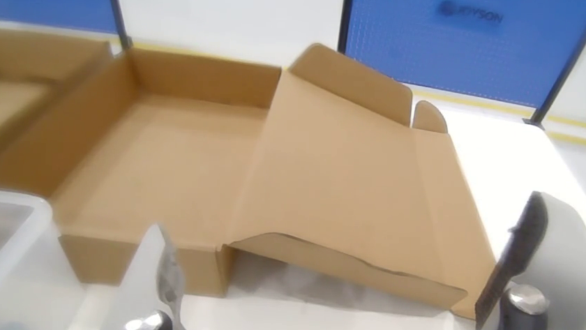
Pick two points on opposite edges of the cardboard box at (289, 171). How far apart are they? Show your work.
Physical size ≈ 49.2 cm
Edge pixels: (9, 148), (468, 187)
Size in the image = √((468 − 9)² + (187 − 148)²) = 461 px
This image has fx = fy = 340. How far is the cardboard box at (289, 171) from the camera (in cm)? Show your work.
Depth = focal length × physical size ÷ size in the image = 340 × 49.2 ÷ 461 = 36.3 cm
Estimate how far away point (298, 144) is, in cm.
35.9
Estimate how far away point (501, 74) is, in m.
2.305
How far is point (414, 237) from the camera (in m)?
0.336
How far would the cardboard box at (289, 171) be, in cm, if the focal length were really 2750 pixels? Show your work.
Depth = focal length × physical size ÷ size in the image = 2750 × 49.2 ÷ 461 = 293.5 cm
